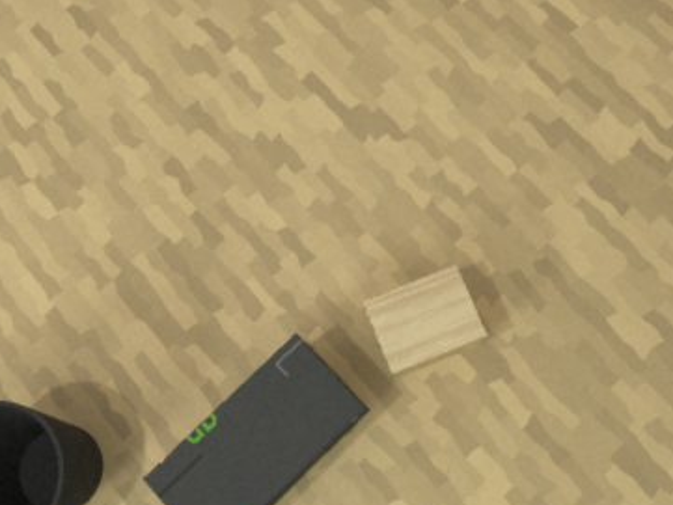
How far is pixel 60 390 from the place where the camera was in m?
0.595

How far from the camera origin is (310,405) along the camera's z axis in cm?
50.5

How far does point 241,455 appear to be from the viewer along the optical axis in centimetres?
50.2

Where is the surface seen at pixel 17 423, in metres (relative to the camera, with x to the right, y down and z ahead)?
(-0.216, 0.116, 0.547)

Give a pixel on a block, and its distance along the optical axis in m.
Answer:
(425,321), 0.519 m

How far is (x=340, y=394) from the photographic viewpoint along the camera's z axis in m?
0.505

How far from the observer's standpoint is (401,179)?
0.609m

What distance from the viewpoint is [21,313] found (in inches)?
24.05

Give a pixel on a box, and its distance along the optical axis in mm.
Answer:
(256, 446), 502 mm

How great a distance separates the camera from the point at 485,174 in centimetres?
60.5

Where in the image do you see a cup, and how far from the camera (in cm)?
(4,477), 56.4 cm

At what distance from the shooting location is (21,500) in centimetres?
56.8

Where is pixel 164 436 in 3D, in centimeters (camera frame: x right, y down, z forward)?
(-12.4, 13.4, 58.2)
